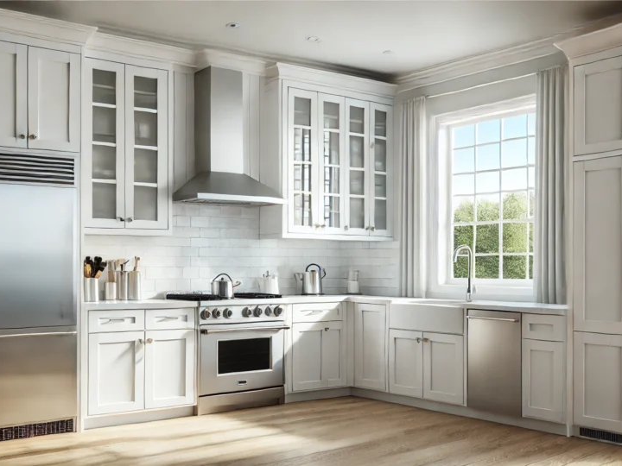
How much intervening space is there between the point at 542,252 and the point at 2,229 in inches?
155

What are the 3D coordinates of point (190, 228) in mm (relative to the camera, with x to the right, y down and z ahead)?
(-1037, -41, 6132)

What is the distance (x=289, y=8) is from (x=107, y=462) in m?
3.21

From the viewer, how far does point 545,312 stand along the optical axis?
5.06m

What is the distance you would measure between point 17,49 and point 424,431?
3853 mm

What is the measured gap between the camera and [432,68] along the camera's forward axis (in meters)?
6.54

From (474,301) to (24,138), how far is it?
3715mm

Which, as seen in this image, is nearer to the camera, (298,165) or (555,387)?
(555,387)

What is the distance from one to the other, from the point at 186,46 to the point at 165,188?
1207 mm

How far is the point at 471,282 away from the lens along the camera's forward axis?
20.6 ft

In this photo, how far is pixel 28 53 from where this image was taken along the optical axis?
485cm

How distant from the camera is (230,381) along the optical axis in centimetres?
570

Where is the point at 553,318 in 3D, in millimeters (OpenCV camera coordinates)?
(1685, 592, 5038)

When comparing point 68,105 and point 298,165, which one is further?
point 298,165

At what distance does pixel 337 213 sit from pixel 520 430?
2.45 metres

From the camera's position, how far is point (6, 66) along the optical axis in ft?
15.6

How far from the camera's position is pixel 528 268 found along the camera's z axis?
594 cm

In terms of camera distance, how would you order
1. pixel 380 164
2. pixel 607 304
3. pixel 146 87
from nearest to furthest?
1. pixel 607 304
2. pixel 146 87
3. pixel 380 164

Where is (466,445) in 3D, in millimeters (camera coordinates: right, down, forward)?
(1010, 1381, 4677)

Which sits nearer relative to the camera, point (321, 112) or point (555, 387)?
point (555, 387)

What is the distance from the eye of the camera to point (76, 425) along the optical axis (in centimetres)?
496

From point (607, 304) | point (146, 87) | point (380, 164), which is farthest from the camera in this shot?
point (380, 164)

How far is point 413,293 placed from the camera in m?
6.59
